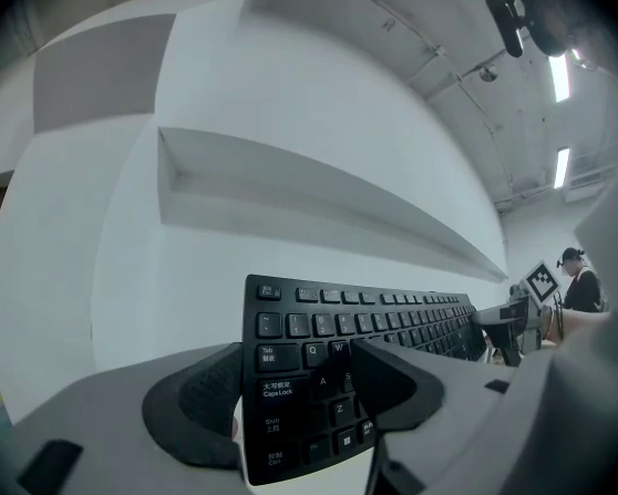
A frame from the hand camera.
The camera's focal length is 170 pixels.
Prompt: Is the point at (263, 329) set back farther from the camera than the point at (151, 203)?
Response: No

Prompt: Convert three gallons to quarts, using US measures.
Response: 12 quarts

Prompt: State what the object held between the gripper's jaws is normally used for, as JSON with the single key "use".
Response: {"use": "typing text and commands into a computer"}

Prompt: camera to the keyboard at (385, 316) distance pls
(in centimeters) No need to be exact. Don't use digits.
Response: Thirteen centimetres

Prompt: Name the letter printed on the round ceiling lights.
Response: The ceiling lights in view are long and straight rather than round, and no letter can be seen on them.

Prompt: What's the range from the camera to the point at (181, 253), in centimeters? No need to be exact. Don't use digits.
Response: Thirty-three centimetres

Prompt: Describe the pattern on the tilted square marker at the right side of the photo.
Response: It has a blocky black-and-white pattern with a white border, like a fiducial tag.

